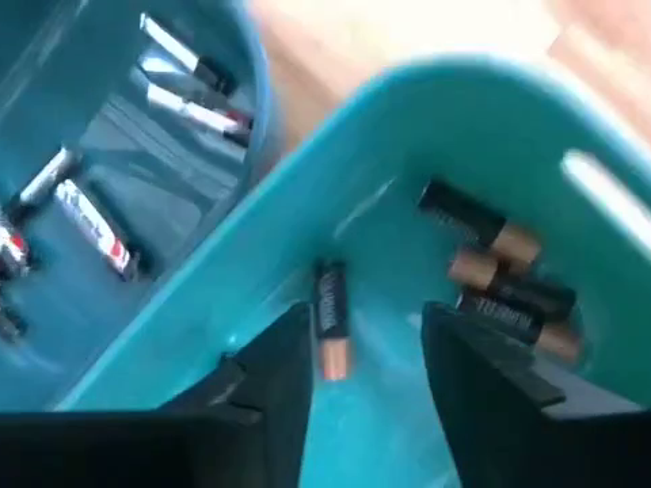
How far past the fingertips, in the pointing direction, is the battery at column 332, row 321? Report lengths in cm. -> ~6.2 cm
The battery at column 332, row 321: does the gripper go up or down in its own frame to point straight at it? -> Down
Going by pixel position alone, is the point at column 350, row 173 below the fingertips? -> No
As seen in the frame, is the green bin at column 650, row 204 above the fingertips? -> Yes
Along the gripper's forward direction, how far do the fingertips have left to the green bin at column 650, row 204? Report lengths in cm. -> ~1.0 cm
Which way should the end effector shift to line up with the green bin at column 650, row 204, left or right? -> Right
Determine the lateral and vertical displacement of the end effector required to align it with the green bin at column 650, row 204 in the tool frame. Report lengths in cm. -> Right by 6.9 cm and up by 2.7 cm
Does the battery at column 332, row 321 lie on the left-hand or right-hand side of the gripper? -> Left
